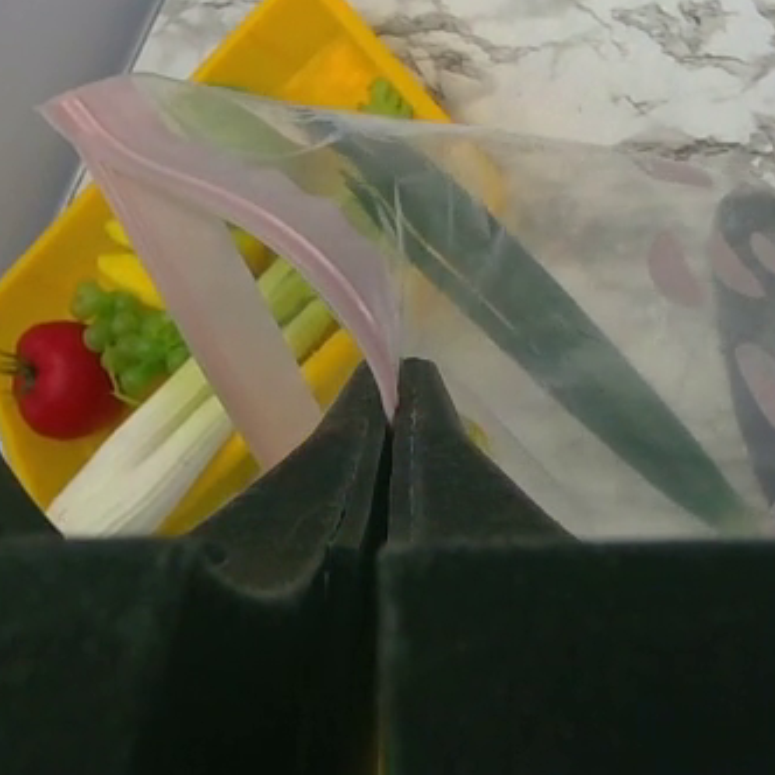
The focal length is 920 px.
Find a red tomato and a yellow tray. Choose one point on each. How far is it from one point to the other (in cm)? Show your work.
Red tomato: at (61, 383), depth ≈ 60.2 cm
Yellow tray: at (304, 50), depth ≈ 65.6 cm
Difference in the image plane ≈ 27.8 cm
Depth difference = 65.6 - 60.2 = 5.4 cm
Total distance = √(difference in the image plane² + depth difference²) = √(27.8² + 5.4²) = 28.3 cm
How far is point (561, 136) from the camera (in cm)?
55.7
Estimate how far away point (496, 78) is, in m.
0.592
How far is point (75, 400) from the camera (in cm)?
60.7
